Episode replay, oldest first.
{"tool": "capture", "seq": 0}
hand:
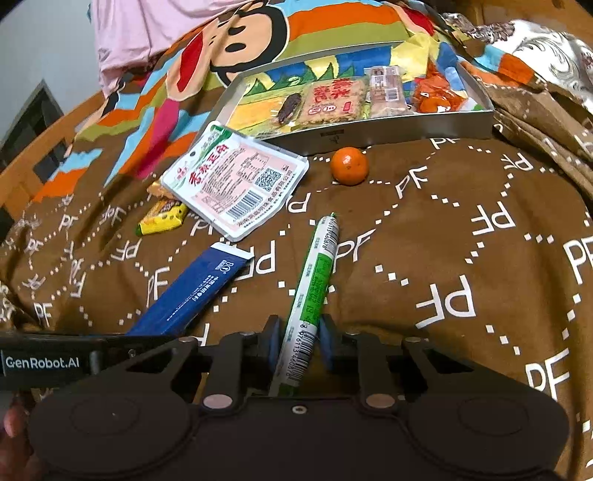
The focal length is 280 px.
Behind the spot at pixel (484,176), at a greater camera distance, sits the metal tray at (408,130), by 6.1 cm.
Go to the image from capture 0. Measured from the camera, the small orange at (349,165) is 22.5 cm away.
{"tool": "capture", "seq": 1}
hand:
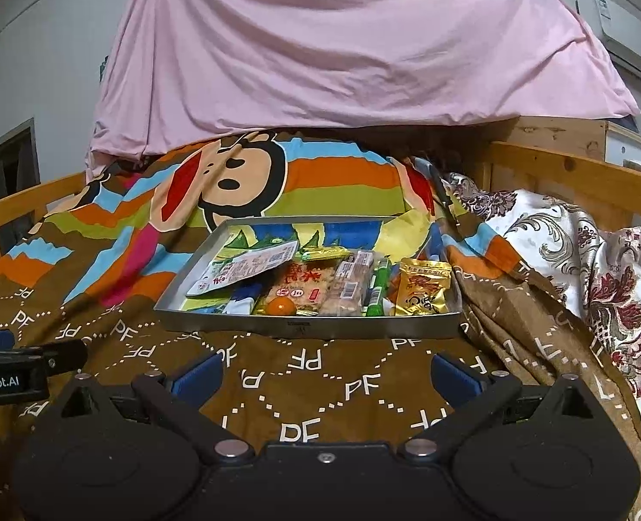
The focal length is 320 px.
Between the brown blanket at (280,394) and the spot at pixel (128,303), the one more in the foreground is the brown blanket at (280,394).
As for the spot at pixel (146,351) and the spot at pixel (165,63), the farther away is the spot at pixel (165,63).
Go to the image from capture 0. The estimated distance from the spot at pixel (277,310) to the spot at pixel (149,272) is 12.9 cm.
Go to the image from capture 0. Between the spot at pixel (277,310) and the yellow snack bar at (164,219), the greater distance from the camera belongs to the yellow snack bar at (164,219).
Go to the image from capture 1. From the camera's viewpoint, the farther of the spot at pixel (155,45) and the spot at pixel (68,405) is the spot at pixel (155,45).
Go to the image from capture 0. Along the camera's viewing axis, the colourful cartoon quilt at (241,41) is 44.7 cm out.
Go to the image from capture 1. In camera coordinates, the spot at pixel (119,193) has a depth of 73.5 cm.
